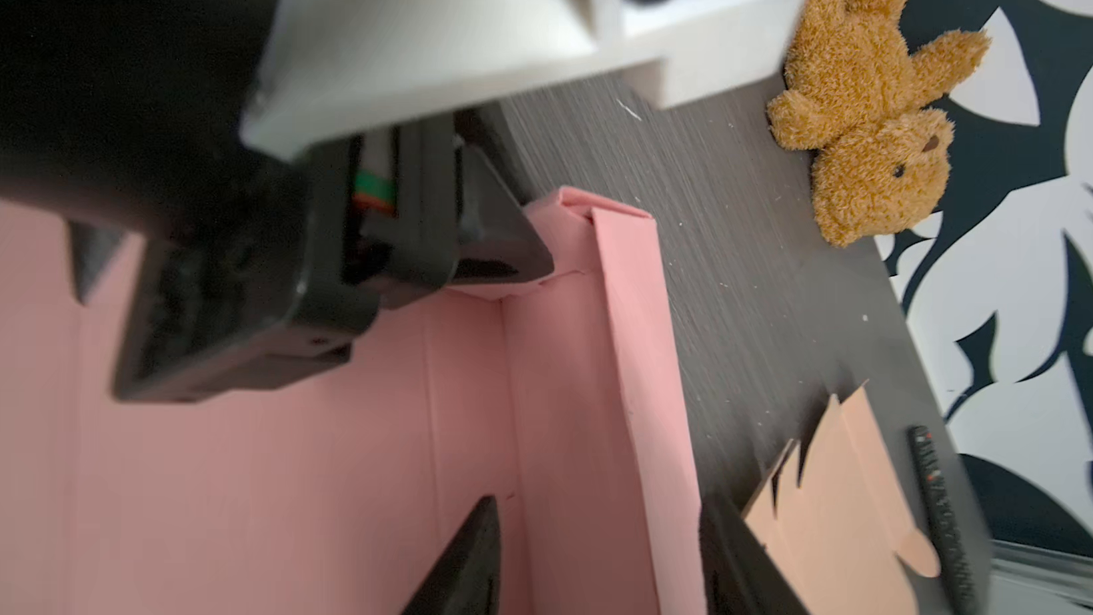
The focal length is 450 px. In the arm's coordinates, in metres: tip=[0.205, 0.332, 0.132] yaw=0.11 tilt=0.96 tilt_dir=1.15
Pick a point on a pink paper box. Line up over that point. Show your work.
Pink paper box: pixel (244, 523)
Where the gripper would land: (428, 466)
Error right in the picture ≈ -0.060 m
Error up in the picture ≈ -0.014 m
Picture right, in the arm's axes = (cos(yaw), sin(yaw)) = (cos(0.11), sin(0.11)) = (0.994, 0.110)
Picture up, in the arm's axes = (-sin(yaw), cos(yaw)) = (-0.110, 0.994)
Move = error right * picture right + error up * picture up = -0.060 * (0.994, 0.110) + (-0.014) * (-0.110, 0.994) = (-0.058, -0.021) m
New position = tip + move = (0.205, 0.332) + (-0.058, -0.021) = (0.147, 0.311) m
Length of the move = sqrt((-0.058)^2 + (-0.021)^2) = 0.062 m
Lined up to begin with (within 0.02 m)? 0.062 >= 0.02, so no
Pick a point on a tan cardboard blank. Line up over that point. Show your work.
Tan cardboard blank: pixel (831, 520)
Where the gripper would land: (428, 466)
Error right in the picture ≈ 0.331 m
Error up in the picture ≈ -0.060 m
Picture right, in the arm's axes = (cos(yaw), sin(yaw)) = (cos(0.11), sin(0.11)) = (0.994, 0.110)
Picture up, in the arm's axes = (-sin(yaw), cos(yaw)) = (-0.110, 0.994)
Move = error right * picture right + error up * picture up = 0.331 * (0.994, 0.110) + (-0.060) * (-0.110, 0.994) = (0.336, -0.023) m
New position = tip + move = (0.205, 0.332) + (0.336, -0.023) = (0.541, 0.309) m
Length of the move = sqrt(0.336^2 + (-0.023)^2) = 0.337 m
Lined up to begin with (within 0.02 m)? 0.337 >= 0.02, so no
